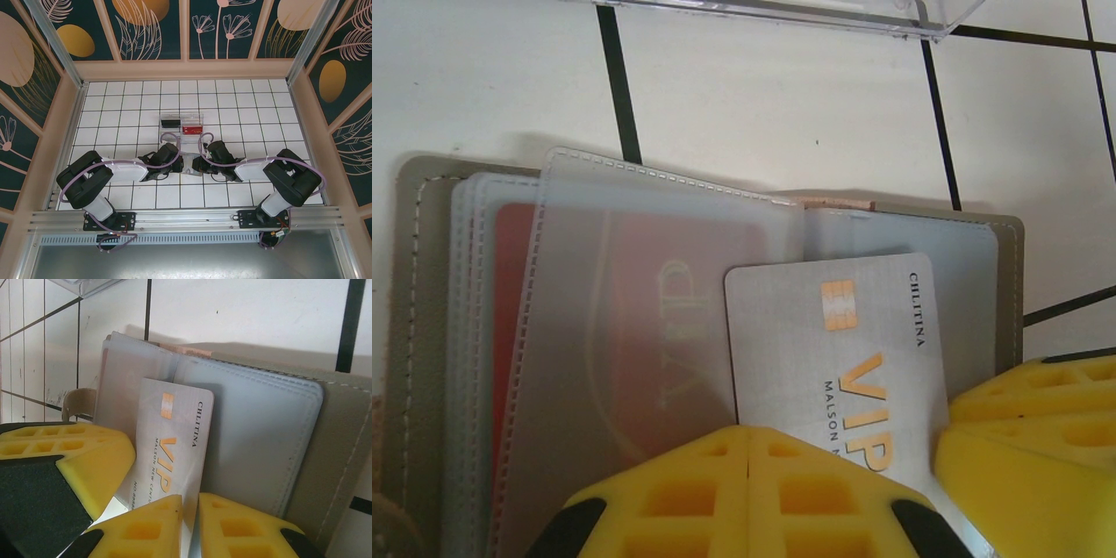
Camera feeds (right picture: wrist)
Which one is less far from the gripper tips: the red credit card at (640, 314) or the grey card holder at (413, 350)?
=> the red credit card
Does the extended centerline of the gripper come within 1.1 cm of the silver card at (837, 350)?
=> nope
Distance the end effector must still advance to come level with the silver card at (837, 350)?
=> 1.8 cm
